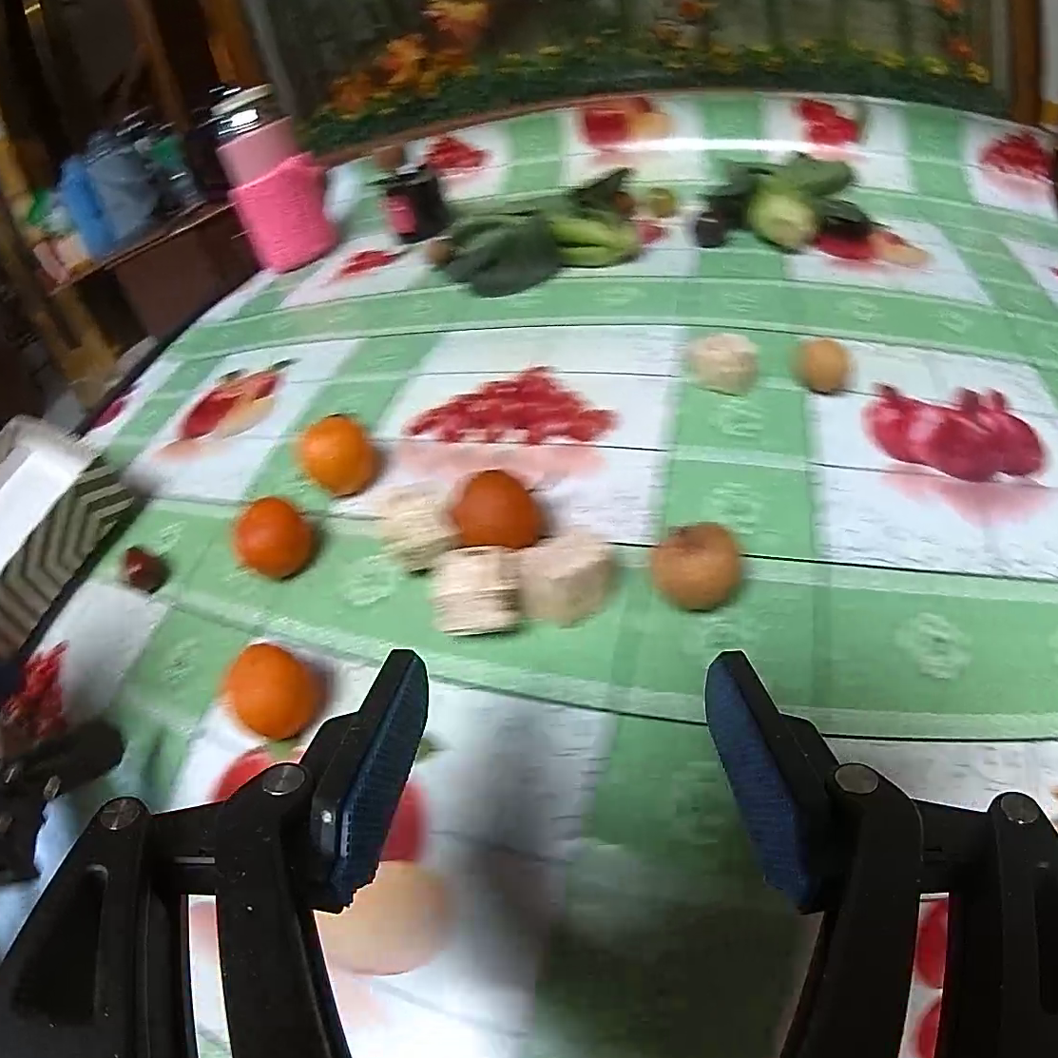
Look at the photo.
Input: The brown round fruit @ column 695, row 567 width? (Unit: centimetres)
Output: 2.7 centimetres
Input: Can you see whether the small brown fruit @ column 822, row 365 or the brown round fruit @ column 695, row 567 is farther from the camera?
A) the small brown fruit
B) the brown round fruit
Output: A)
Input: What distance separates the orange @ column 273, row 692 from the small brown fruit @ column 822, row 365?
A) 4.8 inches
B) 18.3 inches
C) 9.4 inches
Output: C)
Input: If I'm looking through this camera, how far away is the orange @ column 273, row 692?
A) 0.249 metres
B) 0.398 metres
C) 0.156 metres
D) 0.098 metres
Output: C)
